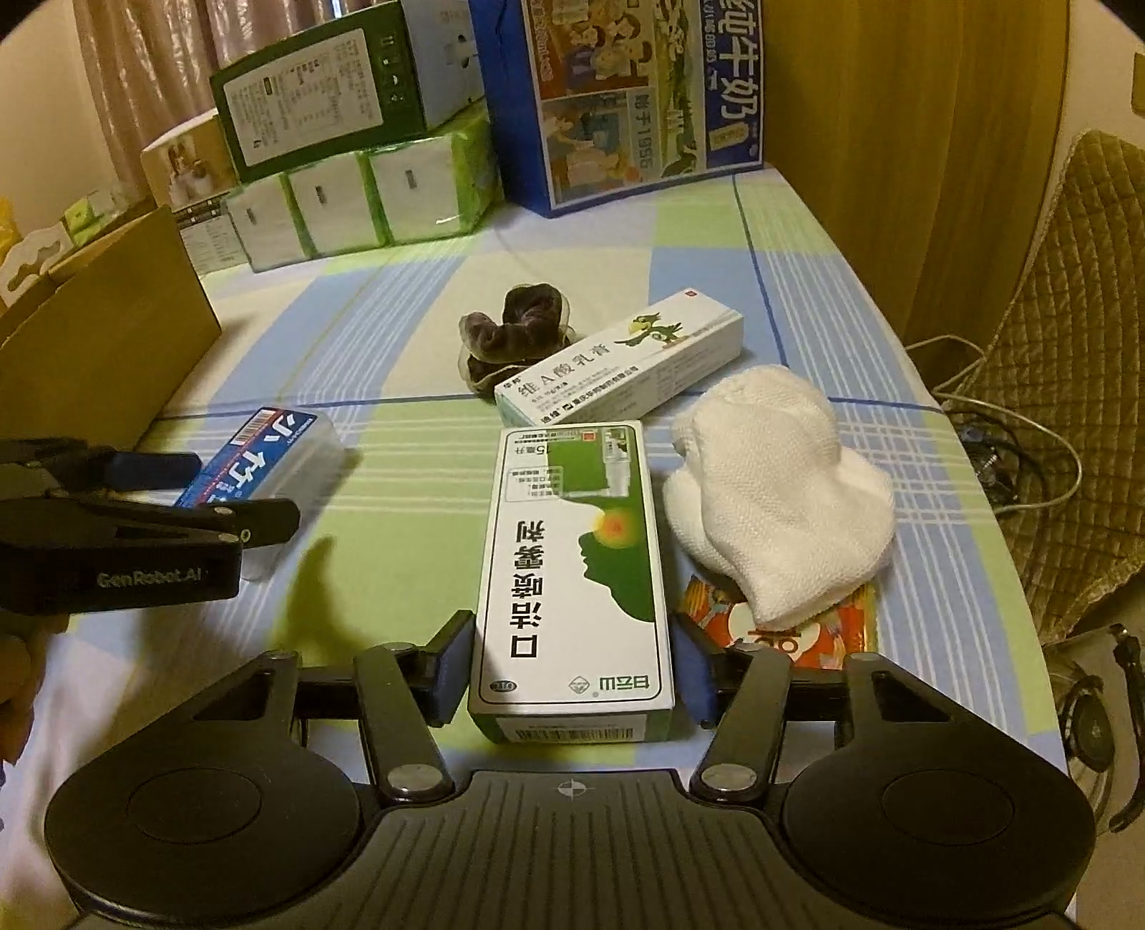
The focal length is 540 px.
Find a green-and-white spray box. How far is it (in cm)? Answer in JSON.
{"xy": [572, 564], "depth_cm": 16.6}
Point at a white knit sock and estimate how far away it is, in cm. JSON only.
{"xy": [779, 493], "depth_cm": 16.2}
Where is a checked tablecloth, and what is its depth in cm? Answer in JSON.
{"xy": [401, 501], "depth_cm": 23.3}
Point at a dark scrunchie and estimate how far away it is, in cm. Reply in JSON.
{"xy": [516, 335], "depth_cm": 25.1}
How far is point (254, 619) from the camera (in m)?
0.198
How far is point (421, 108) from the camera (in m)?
0.335
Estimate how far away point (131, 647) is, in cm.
19.0
